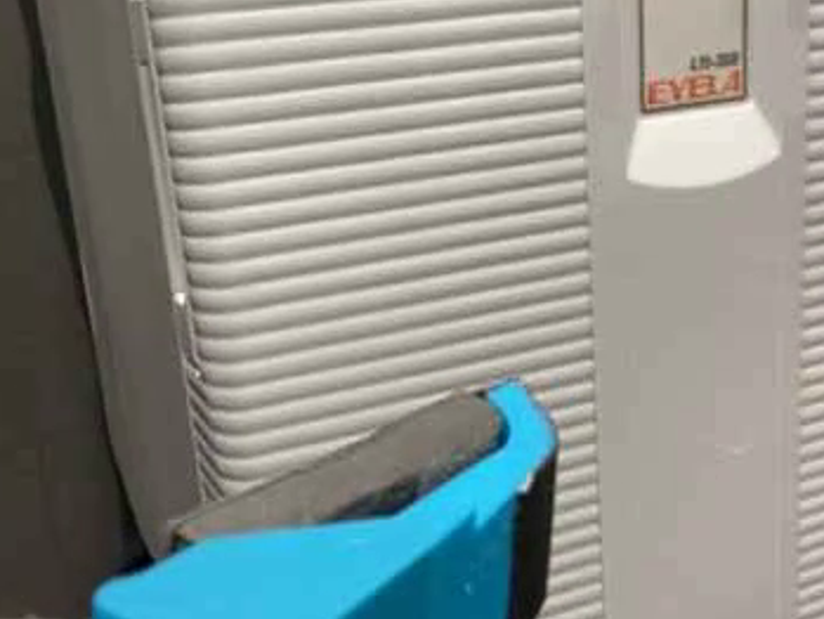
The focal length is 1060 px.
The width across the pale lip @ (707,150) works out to 0.9 in.
